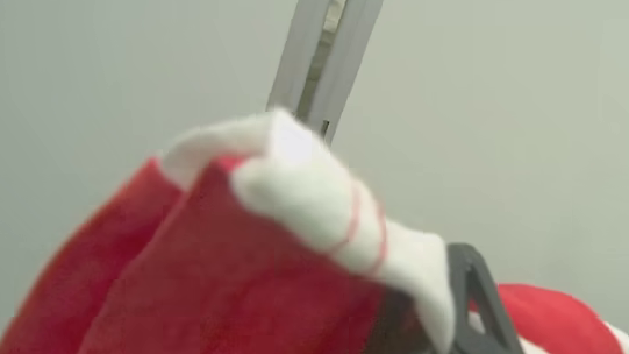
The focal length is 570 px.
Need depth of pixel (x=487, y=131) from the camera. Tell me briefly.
Around 0.732m.

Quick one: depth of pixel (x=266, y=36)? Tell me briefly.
Its depth is about 0.655m.

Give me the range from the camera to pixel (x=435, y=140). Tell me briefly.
Roughly 0.728m from the viewpoint.

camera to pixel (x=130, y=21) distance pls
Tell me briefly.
About 0.632m.

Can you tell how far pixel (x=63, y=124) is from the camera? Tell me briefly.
It's roughly 0.664m from the lens.

